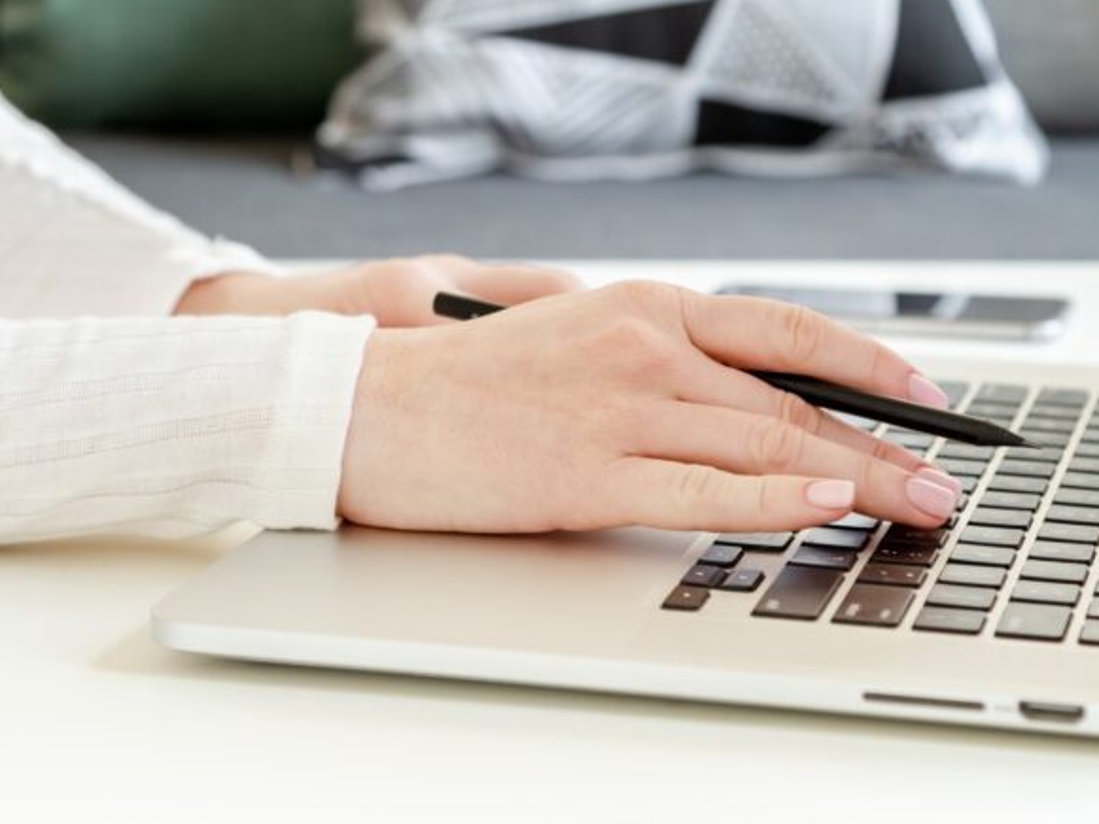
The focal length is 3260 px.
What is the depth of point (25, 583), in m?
0.87
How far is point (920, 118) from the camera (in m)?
1.85
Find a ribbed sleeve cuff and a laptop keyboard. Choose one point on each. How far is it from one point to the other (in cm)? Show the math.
Ribbed sleeve cuff: at (309, 422), depth ≈ 87.9 cm
Laptop keyboard: at (994, 539), depth ≈ 84.9 cm
Offset in the image plane ≈ 18.2 cm
Depth offset = 87.9 - 84.9 = 3.0 cm
Straight-line distance = sqrt(offset in the image plane^2 + depth offset^2) = sqrt(18.2^2 + 3.0^2) = 18.4 cm
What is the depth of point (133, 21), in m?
2.05
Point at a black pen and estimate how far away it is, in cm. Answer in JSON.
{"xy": [816, 392], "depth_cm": 87.4}
